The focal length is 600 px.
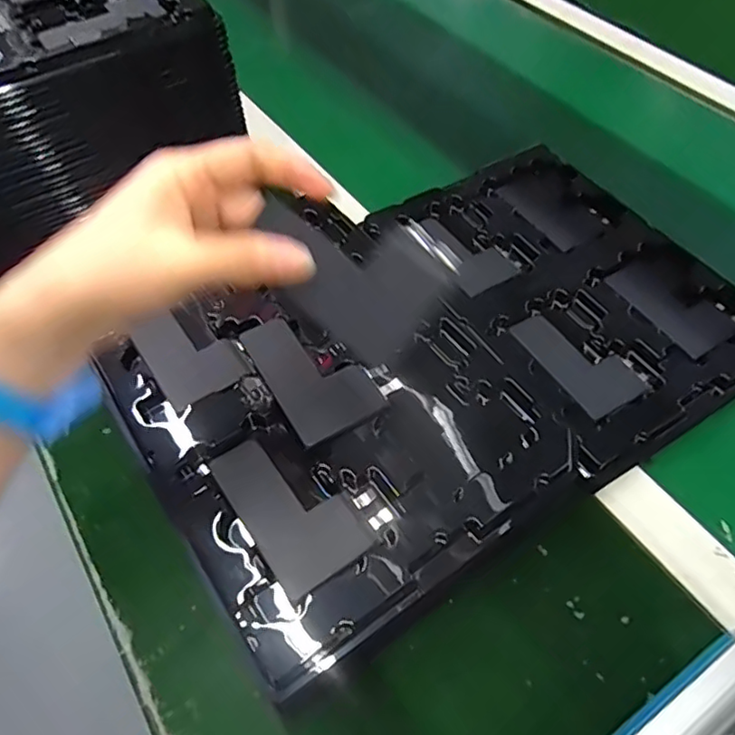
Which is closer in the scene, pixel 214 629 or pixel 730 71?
pixel 214 629

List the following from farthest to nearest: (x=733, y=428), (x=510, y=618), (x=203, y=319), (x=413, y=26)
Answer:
(x=413, y=26) > (x=733, y=428) > (x=203, y=319) > (x=510, y=618)

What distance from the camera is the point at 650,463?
41.3 centimetres

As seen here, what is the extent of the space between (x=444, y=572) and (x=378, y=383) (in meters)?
0.117

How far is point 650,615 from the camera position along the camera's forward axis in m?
0.359

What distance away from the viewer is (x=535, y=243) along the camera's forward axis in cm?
50.7

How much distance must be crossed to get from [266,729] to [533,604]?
17.0 cm

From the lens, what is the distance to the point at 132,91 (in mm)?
487

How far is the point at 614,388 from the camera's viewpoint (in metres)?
0.430

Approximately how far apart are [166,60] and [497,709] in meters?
0.511

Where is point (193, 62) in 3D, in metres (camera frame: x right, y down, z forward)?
(-0.142, -0.249, 0.489)

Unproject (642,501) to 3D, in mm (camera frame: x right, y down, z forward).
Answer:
(182, 89, 398)

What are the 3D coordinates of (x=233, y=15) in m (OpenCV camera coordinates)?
(-0.261, -0.683, 1.168)

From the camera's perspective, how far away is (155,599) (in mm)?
375

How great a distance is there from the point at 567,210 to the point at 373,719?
16.88 inches

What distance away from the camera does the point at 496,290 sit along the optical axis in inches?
18.90

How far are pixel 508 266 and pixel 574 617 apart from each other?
0.899ft

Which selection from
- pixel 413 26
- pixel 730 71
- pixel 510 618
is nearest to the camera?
pixel 510 618

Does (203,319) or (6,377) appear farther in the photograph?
(203,319)

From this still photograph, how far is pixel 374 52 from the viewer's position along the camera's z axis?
2.523 feet

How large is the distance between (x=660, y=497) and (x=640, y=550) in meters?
0.041

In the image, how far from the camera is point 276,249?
268 millimetres
